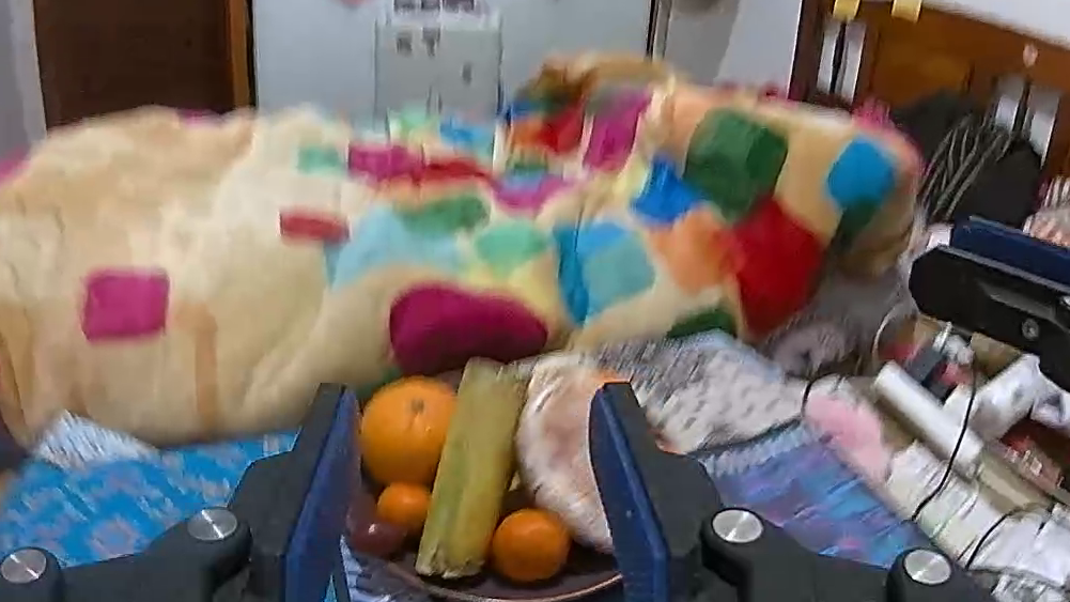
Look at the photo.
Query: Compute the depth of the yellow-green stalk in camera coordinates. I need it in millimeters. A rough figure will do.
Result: 304 millimetres
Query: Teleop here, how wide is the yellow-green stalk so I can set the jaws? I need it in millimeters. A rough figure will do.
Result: 37 millimetres
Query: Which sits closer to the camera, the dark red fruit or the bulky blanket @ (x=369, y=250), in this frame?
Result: the dark red fruit
